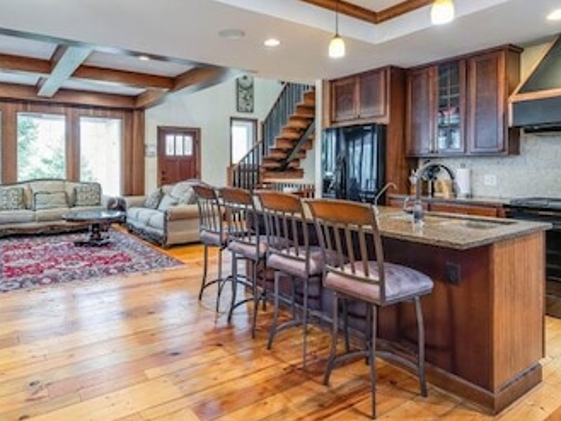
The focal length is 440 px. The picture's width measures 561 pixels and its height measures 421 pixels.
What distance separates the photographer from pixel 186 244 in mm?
6378

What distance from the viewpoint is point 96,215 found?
617cm

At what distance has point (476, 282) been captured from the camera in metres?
2.26

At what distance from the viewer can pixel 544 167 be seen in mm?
4261

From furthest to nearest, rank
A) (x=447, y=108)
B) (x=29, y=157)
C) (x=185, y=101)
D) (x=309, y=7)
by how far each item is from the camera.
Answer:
(x=185, y=101) → (x=29, y=157) → (x=447, y=108) → (x=309, y=7)

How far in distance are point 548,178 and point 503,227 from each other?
7.45 ft

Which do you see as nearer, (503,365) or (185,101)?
(503,365)

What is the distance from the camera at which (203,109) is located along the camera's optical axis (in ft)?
31.7

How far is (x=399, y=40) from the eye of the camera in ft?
12.9

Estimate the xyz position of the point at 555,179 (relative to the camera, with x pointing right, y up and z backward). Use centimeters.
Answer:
(250, 30, -419)

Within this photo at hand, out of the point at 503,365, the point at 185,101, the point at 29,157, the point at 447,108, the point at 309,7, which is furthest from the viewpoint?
the point at 185,101

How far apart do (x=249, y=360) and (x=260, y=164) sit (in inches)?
246

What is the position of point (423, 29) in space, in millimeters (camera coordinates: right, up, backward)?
(1181, 1528, -3666)

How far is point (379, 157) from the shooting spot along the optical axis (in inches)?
194

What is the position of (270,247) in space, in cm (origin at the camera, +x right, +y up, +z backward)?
(-9, -24, -301)

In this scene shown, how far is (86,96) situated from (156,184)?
2.27 meters

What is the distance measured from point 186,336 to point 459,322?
5.69 ft

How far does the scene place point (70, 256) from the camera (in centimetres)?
539

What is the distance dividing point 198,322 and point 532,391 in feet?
6.95

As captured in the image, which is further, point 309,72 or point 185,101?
point 185,101

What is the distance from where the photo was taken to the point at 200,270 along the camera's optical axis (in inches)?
193

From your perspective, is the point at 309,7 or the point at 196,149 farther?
the point at 196,149

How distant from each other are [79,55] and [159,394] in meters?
4.12
